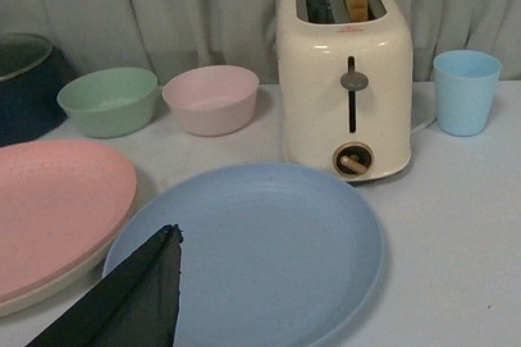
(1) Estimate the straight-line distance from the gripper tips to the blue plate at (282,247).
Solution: 37.0 cm.
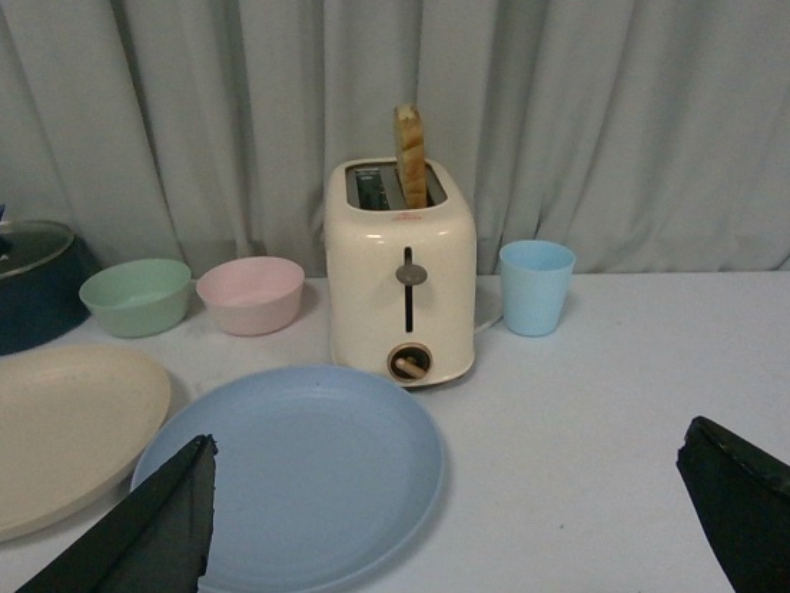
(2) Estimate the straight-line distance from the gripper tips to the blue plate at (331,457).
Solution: 37.3 cm.
